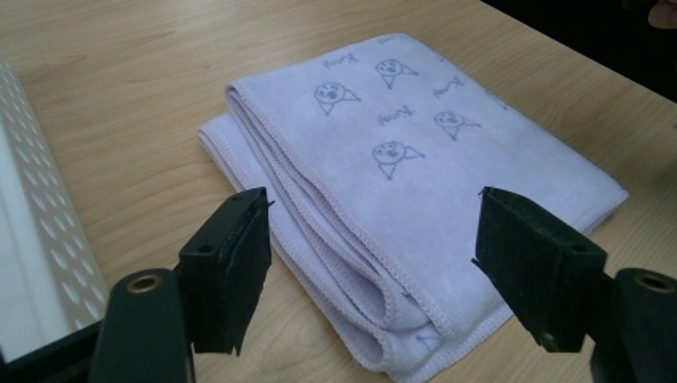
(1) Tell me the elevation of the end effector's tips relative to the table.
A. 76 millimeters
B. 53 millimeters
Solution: A. 76 millimeters
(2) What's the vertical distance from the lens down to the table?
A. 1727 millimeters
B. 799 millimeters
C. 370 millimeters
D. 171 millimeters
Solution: D. 171 millimeters
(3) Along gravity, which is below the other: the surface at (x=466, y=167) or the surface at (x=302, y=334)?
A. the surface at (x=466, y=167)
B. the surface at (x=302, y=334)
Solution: B. the surface at (x=302, y=334)
